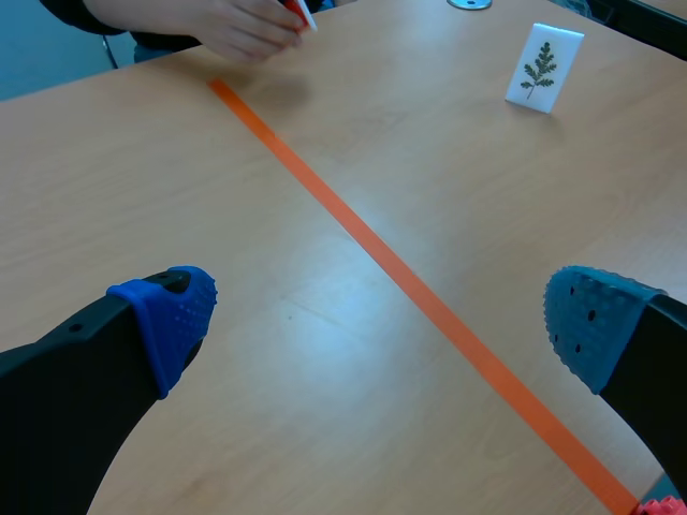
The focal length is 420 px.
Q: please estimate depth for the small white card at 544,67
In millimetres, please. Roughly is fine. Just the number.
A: 489
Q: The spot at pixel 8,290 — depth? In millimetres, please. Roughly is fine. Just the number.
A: 346
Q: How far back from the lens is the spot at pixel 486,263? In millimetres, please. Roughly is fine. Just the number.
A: 379
